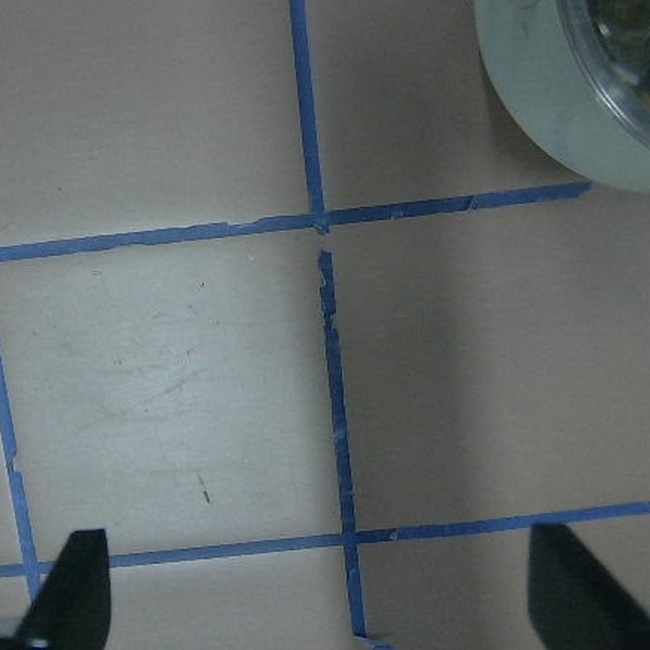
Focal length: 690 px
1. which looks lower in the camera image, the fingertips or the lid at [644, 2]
The fingertips.
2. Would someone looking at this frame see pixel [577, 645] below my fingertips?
Yes.
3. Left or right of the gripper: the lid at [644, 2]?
Right.
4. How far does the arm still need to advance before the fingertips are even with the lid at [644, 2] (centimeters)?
26.1 cm.
